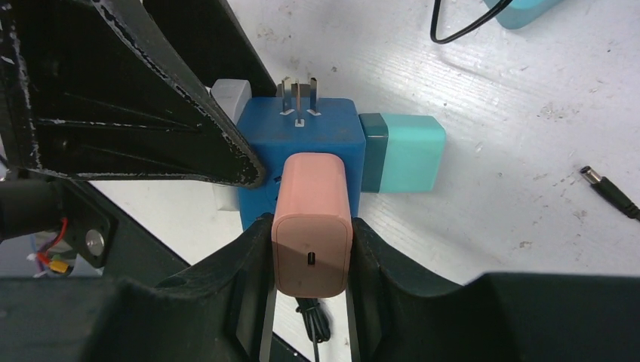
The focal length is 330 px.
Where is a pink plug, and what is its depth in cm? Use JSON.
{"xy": [311, 219], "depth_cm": 10.7}
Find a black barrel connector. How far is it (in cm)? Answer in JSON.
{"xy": [604, 188], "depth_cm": 17.9}
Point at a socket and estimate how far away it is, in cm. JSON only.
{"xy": [302, 132], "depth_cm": 14.6}
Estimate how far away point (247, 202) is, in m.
0.156
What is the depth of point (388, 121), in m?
0.170
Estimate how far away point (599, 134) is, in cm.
18.1
